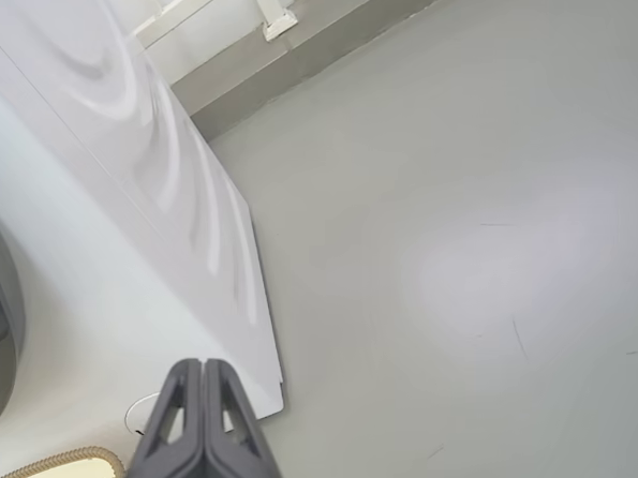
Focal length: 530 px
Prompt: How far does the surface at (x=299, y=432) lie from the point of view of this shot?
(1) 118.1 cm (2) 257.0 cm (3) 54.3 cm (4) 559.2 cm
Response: 3

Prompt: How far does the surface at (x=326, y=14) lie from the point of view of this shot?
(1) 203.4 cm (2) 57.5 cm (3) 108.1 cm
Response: 3

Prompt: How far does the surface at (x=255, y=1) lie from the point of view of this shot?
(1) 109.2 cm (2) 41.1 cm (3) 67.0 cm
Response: 1

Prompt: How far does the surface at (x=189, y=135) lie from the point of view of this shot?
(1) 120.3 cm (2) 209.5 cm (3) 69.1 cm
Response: 3

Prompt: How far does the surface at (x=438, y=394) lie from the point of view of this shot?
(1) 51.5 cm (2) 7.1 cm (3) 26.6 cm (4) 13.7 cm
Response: 1

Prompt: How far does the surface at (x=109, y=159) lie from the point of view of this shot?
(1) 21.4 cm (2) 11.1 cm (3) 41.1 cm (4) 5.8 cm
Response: 3

